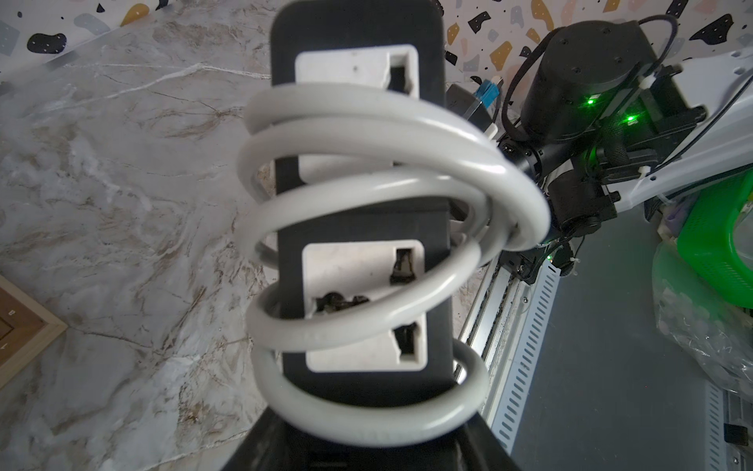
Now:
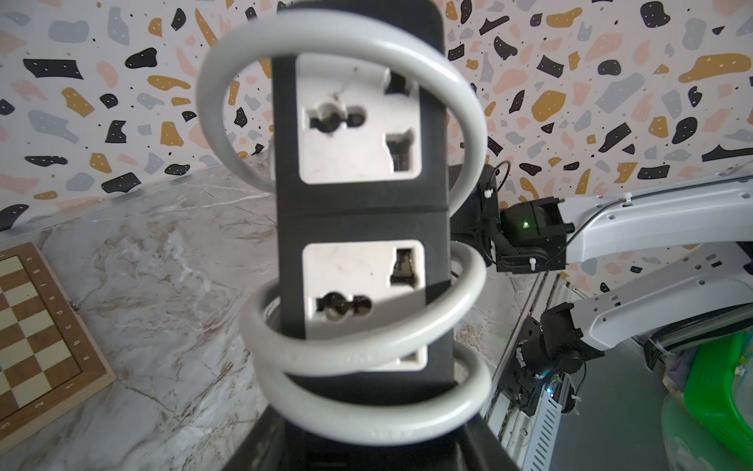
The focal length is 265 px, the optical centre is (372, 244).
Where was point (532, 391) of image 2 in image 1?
[534, 261]
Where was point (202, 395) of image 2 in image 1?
[178, 325]
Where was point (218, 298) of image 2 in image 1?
[166, 217]
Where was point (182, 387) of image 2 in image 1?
[152, 321]
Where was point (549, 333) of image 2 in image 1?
[559, 204]
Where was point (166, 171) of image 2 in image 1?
[30, 48]
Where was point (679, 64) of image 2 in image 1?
out of view
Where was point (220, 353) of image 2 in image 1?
[187, 279]
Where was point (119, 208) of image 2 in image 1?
out of view
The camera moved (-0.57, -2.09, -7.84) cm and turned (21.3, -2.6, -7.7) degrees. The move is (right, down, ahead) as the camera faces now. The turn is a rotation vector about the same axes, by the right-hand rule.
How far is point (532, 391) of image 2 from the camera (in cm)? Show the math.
In image 1: (534, 261)
Lens distortion: small, but non-square pixels can throw off triangulation
Depth by eye ≈ 49.3 cm
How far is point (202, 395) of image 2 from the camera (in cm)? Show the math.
In image 1: (178, 325)
Lens distortion: small, but non-square pixels can throw off triangulation
Depth by eye ≈ 35.7 cm
